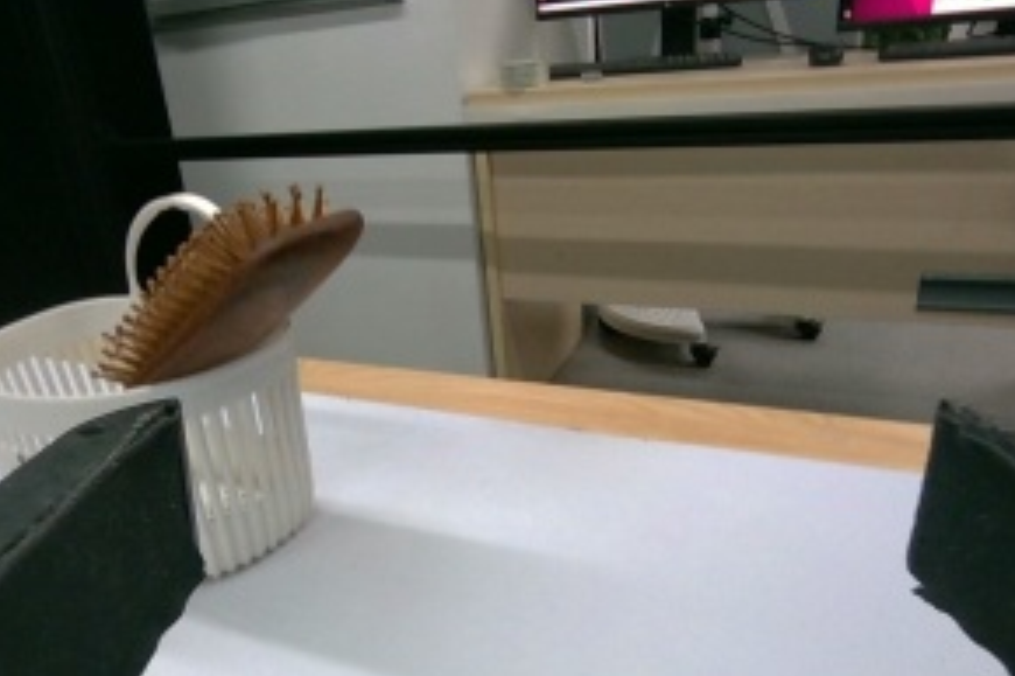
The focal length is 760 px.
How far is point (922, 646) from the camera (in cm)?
27.1
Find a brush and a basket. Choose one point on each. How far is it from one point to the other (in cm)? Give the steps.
Brush: at (243, 271), depth ≈ 26.4 cm
Basket: at (232, 474), depth ≈ 33.0 cm
Gap in the image plane ≈ 8.3 cm
Depth gap = 33.0 - 26.4 = 6.6 cm
Distance = √(gap in the image plane² + depth gap²) = √(8.3² + 6.6²) = 10.6 cm
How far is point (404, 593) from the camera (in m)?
0.325
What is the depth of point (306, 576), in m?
0.341
